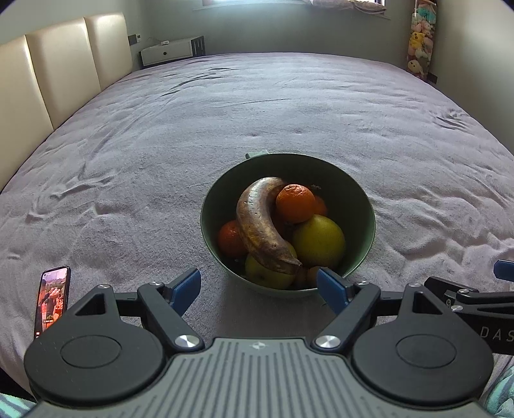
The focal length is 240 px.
Query: Moving a pointer rightward across the image, is the phone at (61,276) reached after the brown overripe banana at (261,238)?
Result: No.
Query: Which side of the orange at (295,202) is the phone at (61,276) on, left or right?
Result: Left.
Query: If the green bowl at (350,209) were shoved to the right across the picture, would it head toward the edge or the middle?
Result: The edge.
